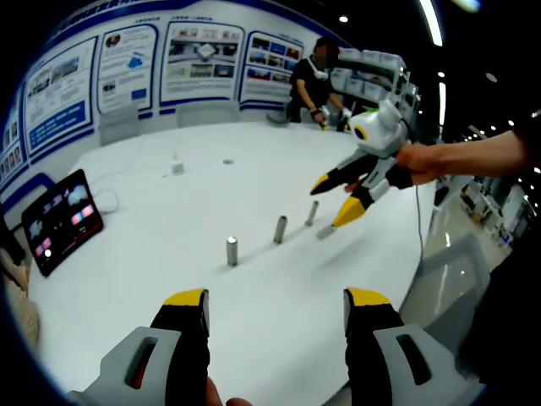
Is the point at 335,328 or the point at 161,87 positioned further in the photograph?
the point at 161,87

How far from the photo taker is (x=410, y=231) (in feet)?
1.34

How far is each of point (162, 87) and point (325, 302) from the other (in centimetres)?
221.4

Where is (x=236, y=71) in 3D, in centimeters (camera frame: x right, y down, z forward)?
(-46.0, -168.0, 172.0)

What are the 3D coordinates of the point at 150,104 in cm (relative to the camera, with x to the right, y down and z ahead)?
(-133.4, -112.0, 137.3)

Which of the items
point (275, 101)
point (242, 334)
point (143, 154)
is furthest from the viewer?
point (275, 101)

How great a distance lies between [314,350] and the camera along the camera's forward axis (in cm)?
17.3

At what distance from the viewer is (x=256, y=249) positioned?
11.88 inches

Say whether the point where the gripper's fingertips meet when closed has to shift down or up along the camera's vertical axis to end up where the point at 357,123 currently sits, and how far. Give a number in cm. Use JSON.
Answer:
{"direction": "up", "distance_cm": 18.2}

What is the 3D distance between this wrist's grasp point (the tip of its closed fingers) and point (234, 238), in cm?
13.6

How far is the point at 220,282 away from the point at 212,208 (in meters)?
0.17

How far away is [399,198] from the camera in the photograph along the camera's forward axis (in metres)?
0.57

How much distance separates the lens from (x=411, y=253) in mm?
336

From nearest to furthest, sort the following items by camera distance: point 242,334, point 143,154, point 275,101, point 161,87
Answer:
1. point 242,334
2. point 143,154
3. point 161,87
4. point 275,101

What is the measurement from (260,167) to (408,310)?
1.821 feet

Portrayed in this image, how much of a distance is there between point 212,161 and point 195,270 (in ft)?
1.29

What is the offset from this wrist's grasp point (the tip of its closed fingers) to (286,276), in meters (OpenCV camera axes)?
(0.016, 0.049, 0.151)

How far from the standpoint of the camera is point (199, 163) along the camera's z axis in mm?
525

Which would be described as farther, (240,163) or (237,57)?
(237,57)

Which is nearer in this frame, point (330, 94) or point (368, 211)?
point (368, 211)

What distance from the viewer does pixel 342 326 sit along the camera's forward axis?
202 mm

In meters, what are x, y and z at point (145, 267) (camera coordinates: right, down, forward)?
(-0.206, 0.097, 0.224)

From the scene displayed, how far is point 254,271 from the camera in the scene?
0.867ft

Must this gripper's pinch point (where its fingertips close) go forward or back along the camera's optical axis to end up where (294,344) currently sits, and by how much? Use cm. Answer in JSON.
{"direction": "forward", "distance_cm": 6.4}

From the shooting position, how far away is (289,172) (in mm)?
556

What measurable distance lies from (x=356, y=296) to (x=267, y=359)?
0.521 feet

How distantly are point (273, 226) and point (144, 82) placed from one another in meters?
2.07
